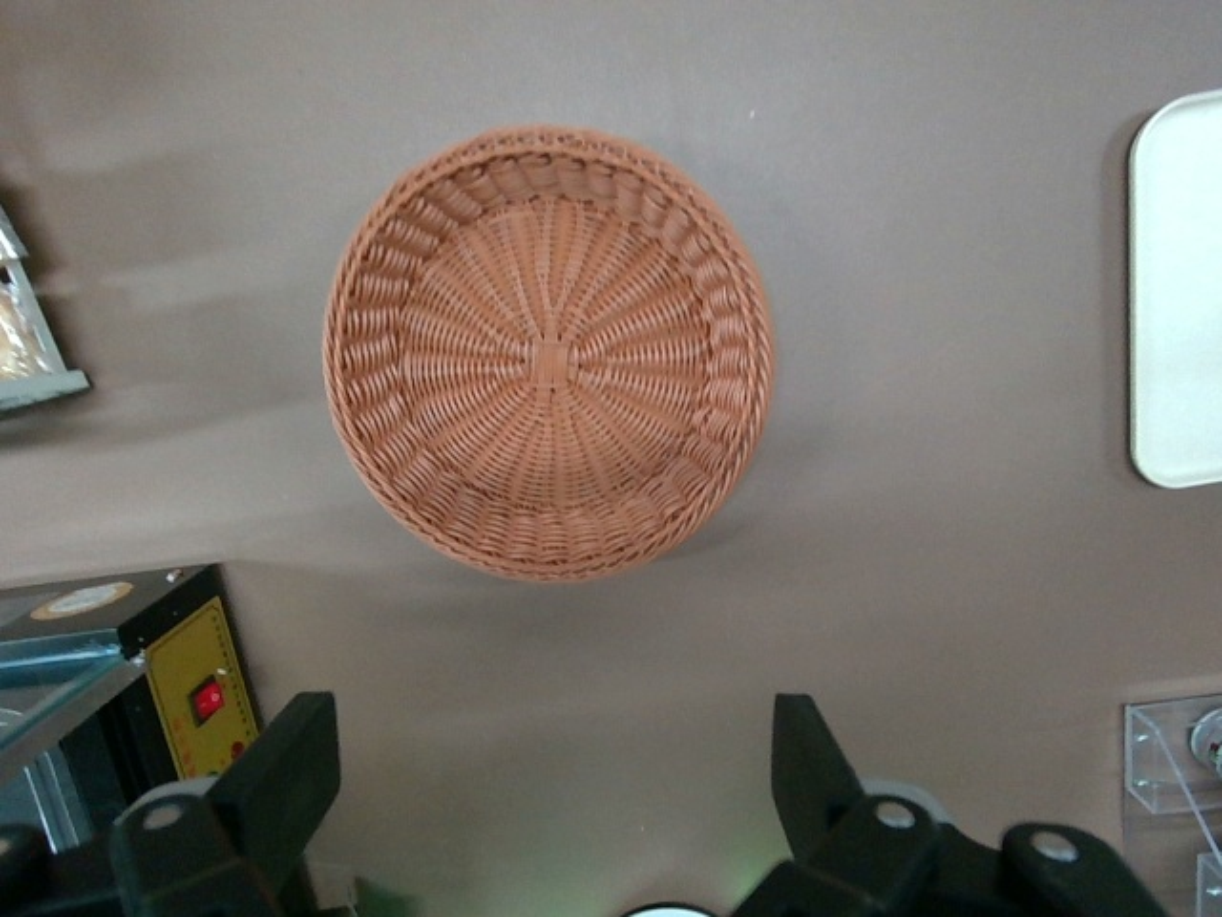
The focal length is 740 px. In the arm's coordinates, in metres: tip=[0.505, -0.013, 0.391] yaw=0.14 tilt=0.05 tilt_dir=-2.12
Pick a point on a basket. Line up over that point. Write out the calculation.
Basket: at (548, 352)
Going straight down, the gripper lands at: (612, 435)
Offset right in the picture ≈ -0.044 m
Offset up in the picture ≈ 0.060 m
Picture right, in the arm's axes = (cos(yaw), sin(yaw)) = (cos(0.14), sin(0.14)) = (0.990, 0.140)
Picture up, in the arm's axes = (-sin(yaw), cos(yaw)) = (-0.140, 0.990)
Move = offset right × picture right + offset up × picture up = -0.044 × (0.990, 0.140) + 0.060 × (-0.140, 0.990) = (-0.052, 0.053) m
Goal = tip + move = (0.505, -0.013) + (-0.052, 0.053) = (0.453, 0.040) m
Distance to move = √((-0.052)² + 0.053²) = 0.074 m
Lined up to begin with (within 0.02 m)? 0.074 ≥ 0.02, so no
